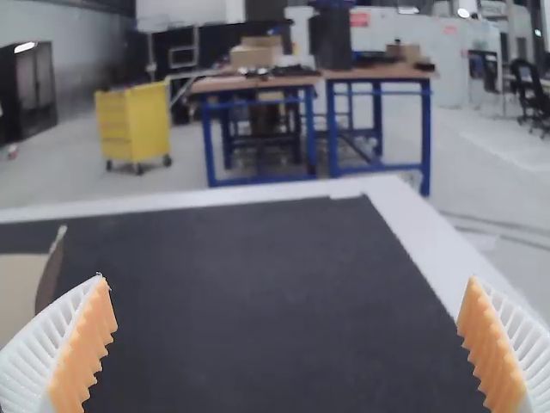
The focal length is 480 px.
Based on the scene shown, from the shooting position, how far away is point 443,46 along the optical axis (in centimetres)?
641.1

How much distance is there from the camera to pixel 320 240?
2.681ft

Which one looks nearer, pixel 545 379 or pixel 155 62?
pixel 545 379

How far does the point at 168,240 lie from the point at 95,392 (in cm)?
44.8

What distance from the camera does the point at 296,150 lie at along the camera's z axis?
414.3 centimetres

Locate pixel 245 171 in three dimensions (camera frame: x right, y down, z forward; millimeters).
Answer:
(-304, -380, 3990)

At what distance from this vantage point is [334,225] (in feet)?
2.892

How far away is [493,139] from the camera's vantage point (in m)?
5.066

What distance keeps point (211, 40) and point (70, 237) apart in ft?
18.022

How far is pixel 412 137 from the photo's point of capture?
4.906 meters

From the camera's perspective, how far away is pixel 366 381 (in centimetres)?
44.3

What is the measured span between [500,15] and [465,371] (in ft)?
24.039

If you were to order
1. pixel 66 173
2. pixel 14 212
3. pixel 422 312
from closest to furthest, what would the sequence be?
1. pixel 422 312
2. pixel 14 212
3. pixel 66 173

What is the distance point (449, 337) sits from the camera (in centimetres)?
50.0

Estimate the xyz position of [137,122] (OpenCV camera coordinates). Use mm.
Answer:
(-1333, -870, 4131)

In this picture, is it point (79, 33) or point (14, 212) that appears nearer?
point (14, 212)

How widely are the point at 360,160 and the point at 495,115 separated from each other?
3626 mm

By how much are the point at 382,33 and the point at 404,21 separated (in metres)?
0.423

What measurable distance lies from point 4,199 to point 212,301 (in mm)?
4082

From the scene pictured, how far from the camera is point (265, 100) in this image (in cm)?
349.5

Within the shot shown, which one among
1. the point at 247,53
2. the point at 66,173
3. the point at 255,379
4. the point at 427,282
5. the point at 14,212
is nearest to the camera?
the point at 255,379

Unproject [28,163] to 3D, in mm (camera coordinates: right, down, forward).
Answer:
(-3150, -670, 5082)

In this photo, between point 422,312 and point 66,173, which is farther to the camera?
point 66,173
